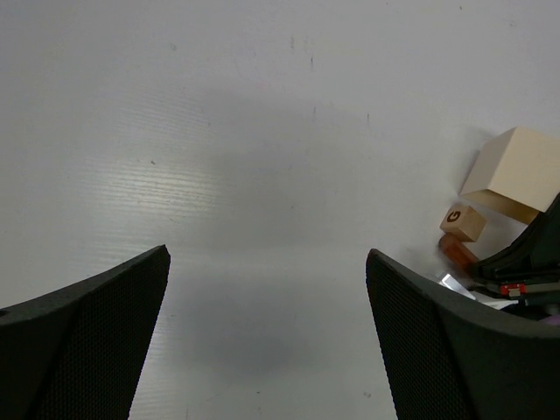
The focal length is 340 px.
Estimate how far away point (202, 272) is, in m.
0.32
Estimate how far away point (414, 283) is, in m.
0.10
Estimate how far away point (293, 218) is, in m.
0.35
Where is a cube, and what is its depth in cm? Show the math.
Position in the image: (514, 177)
Edges: (501, 213), (535, 132)
Size in pixels = sqrt((535 - 501)**2 + (213 - 132)**2) = 88 px
Real size ~ 9.5 cm
Distance from the camera = focal length * real size / size in pixels = 340 * 9.5 / 88 = 36.7 cm
